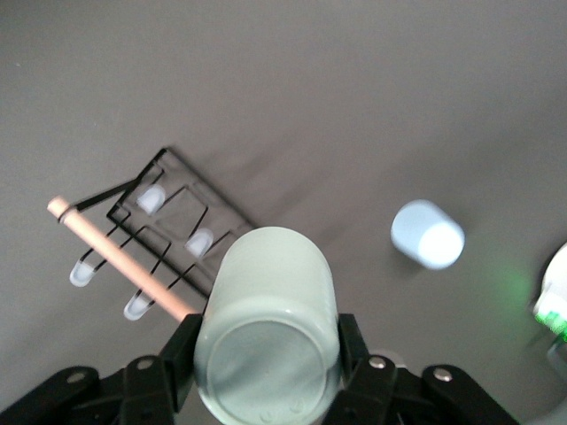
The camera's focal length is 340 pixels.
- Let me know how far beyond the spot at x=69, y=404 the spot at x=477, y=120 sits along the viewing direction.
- 381 mm
